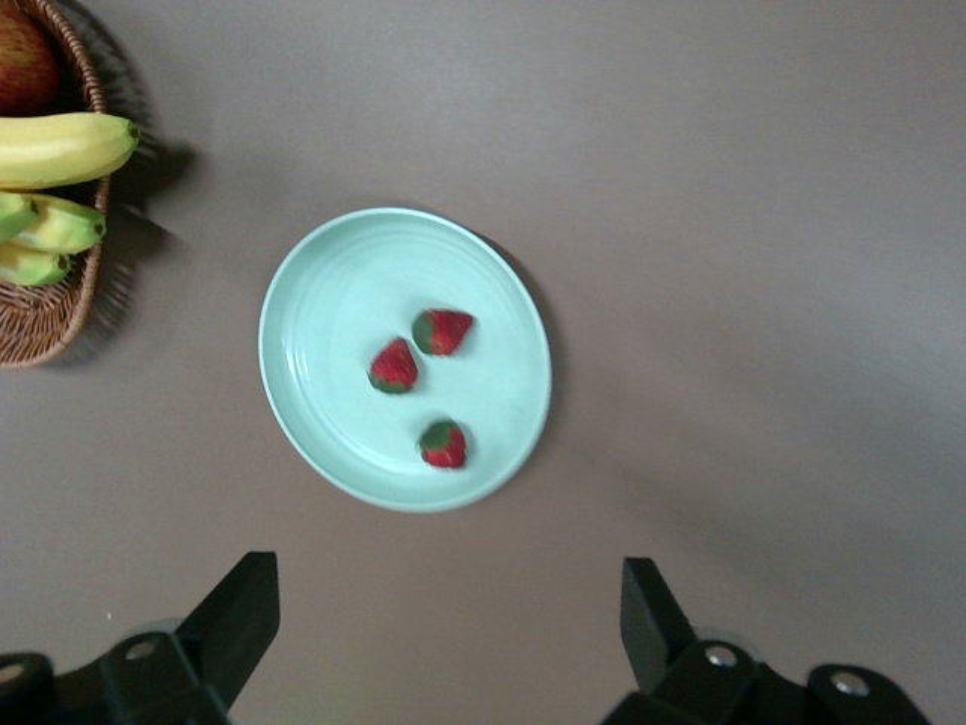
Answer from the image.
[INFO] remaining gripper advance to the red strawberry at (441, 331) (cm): 20
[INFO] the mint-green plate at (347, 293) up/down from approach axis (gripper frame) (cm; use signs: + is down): -9
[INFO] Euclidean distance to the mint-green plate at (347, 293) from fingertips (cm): 27
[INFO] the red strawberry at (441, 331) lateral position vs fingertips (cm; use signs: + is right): -2
